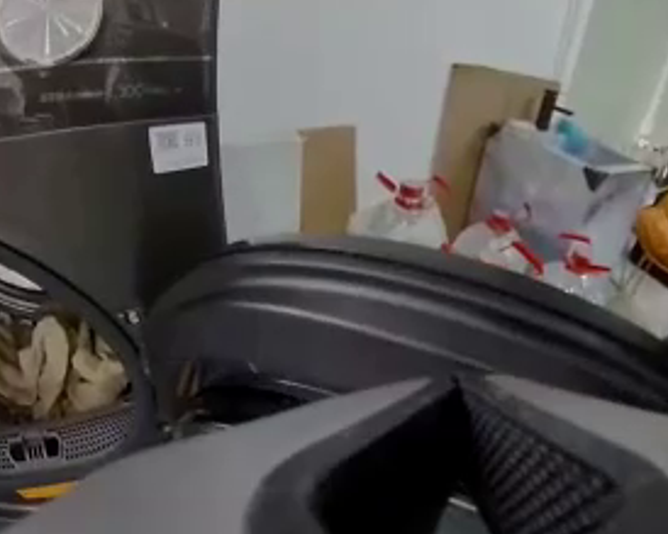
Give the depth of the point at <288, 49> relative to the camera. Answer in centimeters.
88.4 cm
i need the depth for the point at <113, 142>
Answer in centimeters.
23.3 cm
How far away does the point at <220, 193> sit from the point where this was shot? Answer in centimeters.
29.3 cm
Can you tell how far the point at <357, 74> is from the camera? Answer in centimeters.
98.1 cm
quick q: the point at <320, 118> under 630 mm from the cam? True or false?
false
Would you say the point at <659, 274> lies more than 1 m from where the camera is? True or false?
true
